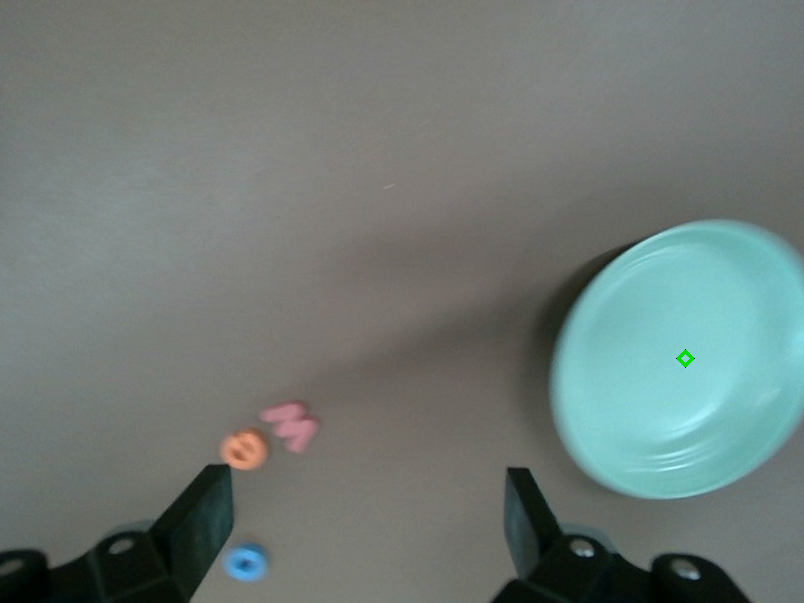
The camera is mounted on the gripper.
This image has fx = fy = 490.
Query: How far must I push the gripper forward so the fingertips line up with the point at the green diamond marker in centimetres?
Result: 18.7 cm along the approach axis.
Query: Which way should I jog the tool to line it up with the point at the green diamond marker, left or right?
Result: For the point at the green diamond marker, it's right.
